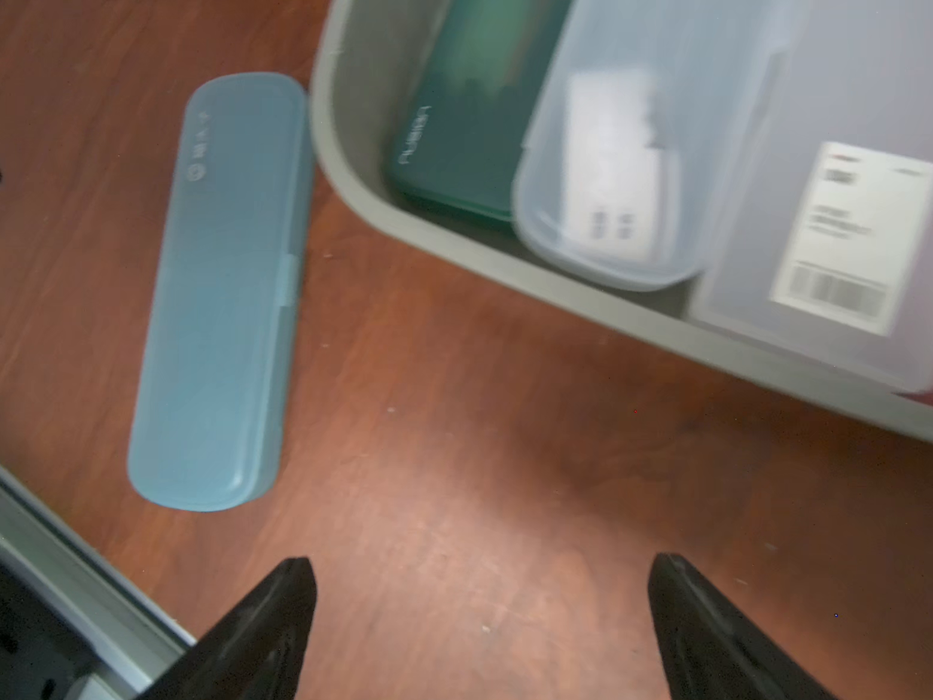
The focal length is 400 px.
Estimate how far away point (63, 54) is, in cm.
26.0
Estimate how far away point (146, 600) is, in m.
0.213
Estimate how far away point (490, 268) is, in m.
0.140
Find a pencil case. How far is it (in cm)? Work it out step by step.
Location: (220, 291)
Edge pixels: (196, 511), (254, 72)
Size in the image = √((254 − 196)² + (511 − 72)²) = 443 px
Real size ≈ 22.2 cm
Depth = focal length × real size ÷ size in the image = 400 × 22.2 ÷ 443 = 20.0 cm
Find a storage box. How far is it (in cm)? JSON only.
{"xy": [350, 155], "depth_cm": 16.3}
